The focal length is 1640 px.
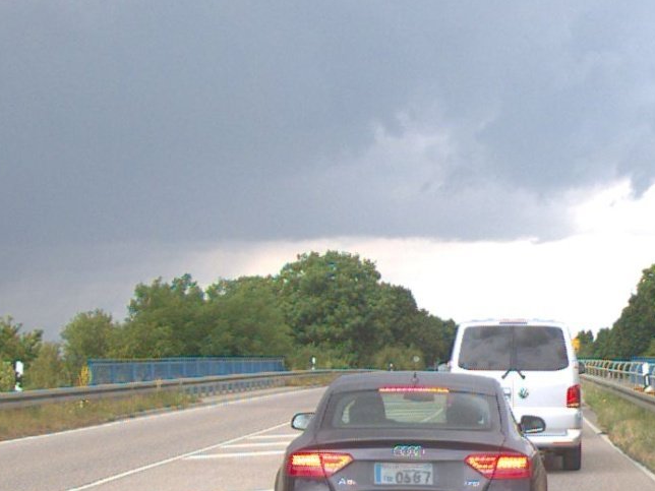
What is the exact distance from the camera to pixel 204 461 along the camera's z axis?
955 inches

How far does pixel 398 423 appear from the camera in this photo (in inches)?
406

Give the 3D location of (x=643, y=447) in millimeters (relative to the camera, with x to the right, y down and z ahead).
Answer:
(4778, 2930, 24532)

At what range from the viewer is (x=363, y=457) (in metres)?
10.0

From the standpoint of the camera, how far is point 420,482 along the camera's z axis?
1021cm

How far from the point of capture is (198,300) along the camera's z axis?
78.0m

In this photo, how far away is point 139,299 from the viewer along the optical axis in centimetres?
7673

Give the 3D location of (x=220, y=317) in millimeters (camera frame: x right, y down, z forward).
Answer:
(-4946, 3248, 77873)

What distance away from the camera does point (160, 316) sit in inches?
3000

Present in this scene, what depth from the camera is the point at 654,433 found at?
26534 mm

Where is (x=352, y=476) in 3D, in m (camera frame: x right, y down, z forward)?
(0.15, 1.36, 10.18)

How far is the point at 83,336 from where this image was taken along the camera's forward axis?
75.9 m
